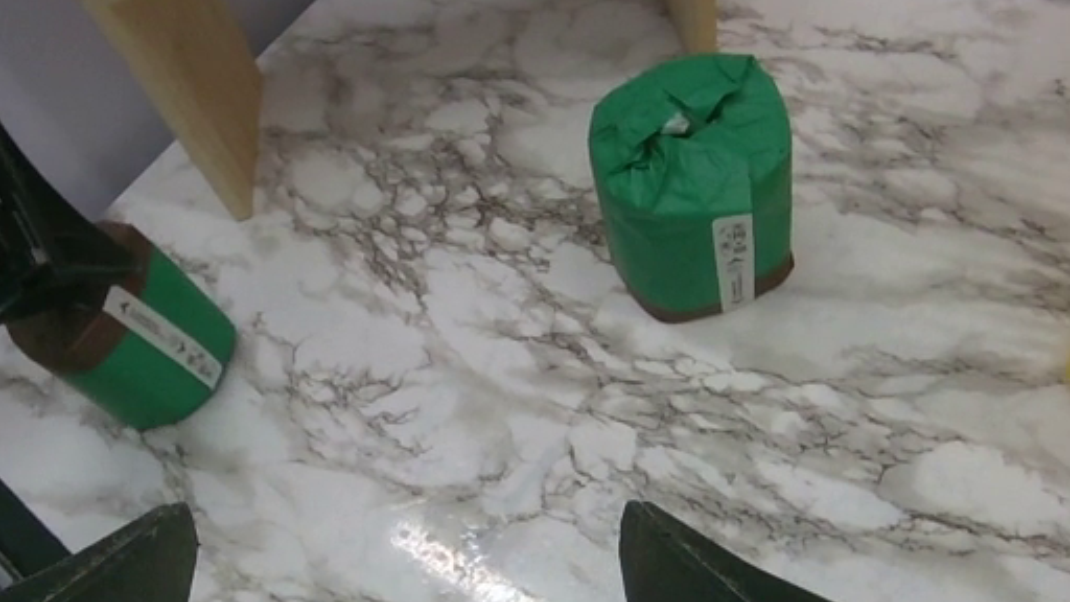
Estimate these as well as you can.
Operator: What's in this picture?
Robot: Two green and brown paper-wrapped rolls with white labels on a marble-patterned surface, with wooden pieces at the top and black gripper parts at the edges.
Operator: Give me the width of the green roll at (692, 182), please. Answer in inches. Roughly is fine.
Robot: 4 in
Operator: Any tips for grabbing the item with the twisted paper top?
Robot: Grip it gently around the sides so the paper wrapping doesn't crush or tear.
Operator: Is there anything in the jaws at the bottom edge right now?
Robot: No, the black fingers at the bottom edge are open with nothing between them.
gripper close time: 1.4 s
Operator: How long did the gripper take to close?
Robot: 1.4 s
